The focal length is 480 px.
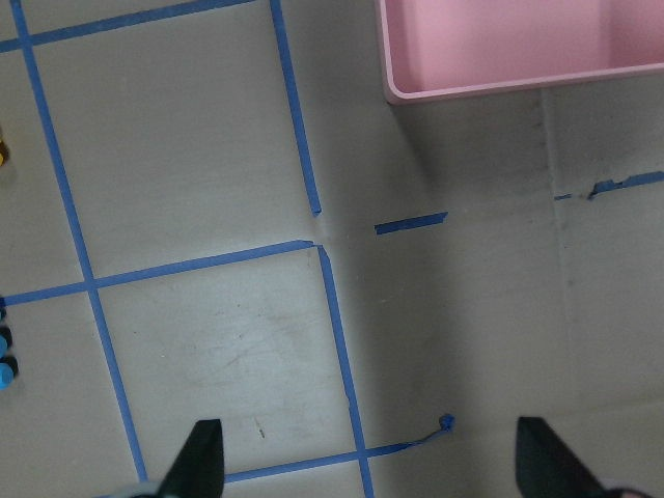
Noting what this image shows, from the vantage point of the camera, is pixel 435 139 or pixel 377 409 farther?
pixel 377 409

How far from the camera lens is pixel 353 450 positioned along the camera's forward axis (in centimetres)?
52.3

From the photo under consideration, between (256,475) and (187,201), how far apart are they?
1.001 feet

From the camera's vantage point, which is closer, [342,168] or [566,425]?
[342,168]

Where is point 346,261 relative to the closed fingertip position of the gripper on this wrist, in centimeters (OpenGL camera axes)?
(-0.1, 4.6, -33.0)

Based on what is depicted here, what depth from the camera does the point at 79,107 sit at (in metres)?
0.464

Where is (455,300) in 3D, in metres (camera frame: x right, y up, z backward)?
(0.125, -0.051, -0.498)

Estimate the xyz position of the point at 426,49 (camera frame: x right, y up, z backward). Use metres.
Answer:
(0.088, 0.192, -0.457)

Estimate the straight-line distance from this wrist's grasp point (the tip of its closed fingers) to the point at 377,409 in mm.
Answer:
374

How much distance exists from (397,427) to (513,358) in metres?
0.143

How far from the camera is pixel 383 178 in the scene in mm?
478

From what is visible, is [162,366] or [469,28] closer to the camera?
[469,28]

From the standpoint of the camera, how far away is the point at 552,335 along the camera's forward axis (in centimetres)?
50.4

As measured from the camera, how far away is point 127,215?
1.578ft

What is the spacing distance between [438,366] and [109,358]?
1.133 ft

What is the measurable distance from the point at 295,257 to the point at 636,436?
420 millimetres

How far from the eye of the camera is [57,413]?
1.683ft

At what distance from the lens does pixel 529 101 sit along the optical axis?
1.532ft

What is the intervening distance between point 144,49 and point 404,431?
0.467m

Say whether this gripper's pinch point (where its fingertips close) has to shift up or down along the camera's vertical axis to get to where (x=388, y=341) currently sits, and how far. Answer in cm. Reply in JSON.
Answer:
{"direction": "down", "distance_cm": 3.8}

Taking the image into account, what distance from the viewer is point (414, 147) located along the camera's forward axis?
47.3cm

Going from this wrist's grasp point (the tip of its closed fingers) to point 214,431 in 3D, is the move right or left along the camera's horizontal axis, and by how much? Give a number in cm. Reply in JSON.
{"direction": "left", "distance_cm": 4.6}

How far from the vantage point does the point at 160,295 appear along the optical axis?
494 millimetres

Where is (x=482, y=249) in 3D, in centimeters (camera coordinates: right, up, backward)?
(15.1, 0.2, -49.0)

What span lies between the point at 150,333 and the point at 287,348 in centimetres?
14.3
